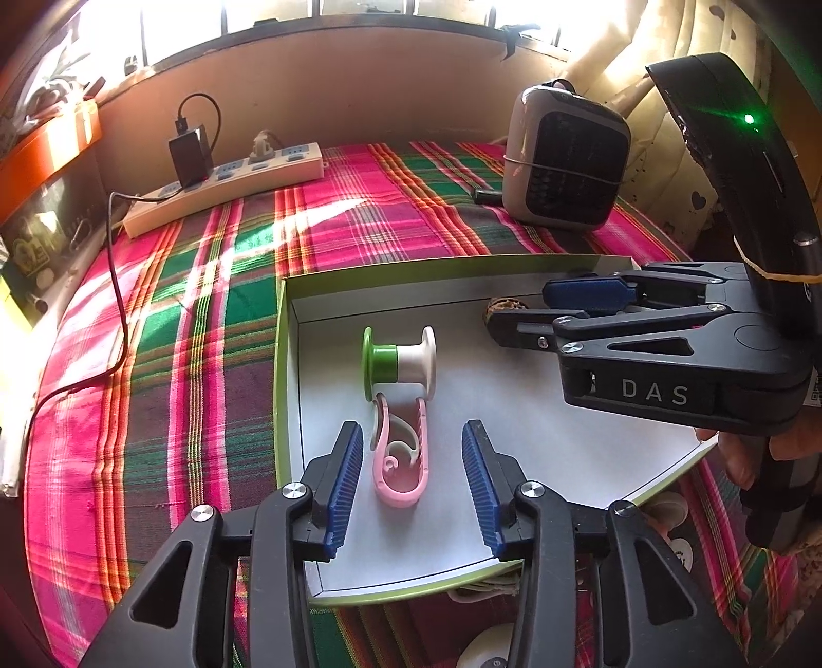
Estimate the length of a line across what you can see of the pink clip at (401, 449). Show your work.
True size ≈ 2.0 cm
Edge pixels: (375, 450), (427, 449)
Size in the image = √((427 - 375)² + (450 - 449)²) = 52 px
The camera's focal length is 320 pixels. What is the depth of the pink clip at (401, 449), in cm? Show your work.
Distance = focal length × true size / size in the image = 320 × 2.0 / 52 = 12.3 cm
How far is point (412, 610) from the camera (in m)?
0.096
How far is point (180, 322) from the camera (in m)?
0.174
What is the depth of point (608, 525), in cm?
6.1
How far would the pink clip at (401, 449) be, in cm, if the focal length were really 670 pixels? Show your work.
Distance = focal length × true size / size in the image = 670 × 2.0 / 52 = 25.8 cm
